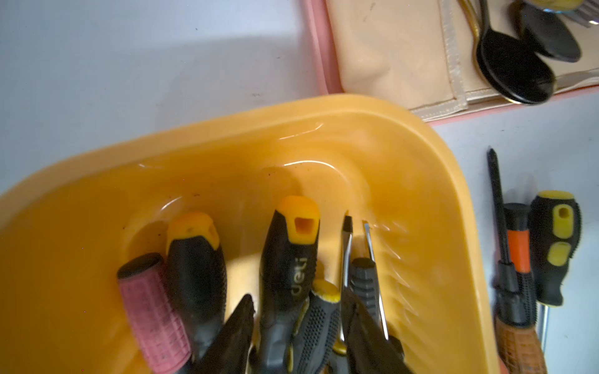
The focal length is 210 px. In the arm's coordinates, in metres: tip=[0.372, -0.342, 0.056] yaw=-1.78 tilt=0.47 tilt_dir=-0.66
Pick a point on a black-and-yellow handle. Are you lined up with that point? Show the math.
Black-and-yellow handle: pixel (543, 217)
Spot straight below the gripper: (295, 294)
Gap right in the image ~ 0.183 m
Gap up in the image ~ 0.025 m
Image right, in the arm's axes = (cos(yaw), sin(yaw)) = (cos(-1.78), sin(-1.78)) = (-0.208, -0.978)
Image up, in the arm's axes = (-sin(yaw), cos(yaw)) = (0.978, -0.208)
Move = gap right * image right + gap up * image up = 0.183 * (-0.208, -0.978) + 0.025 * (0.978, -0.208) = (-0.014, -0.184) m
Target = tip + move = (0.372, -0.342) + (-0.014, -0.184) = (0.358, -0.526) m
Distance to move = sqrt((-0.014)**2 + (-0.184)**2) = 0.185 m
Lined up (within 0.02 m)? 0.185 >= 0.02, so no
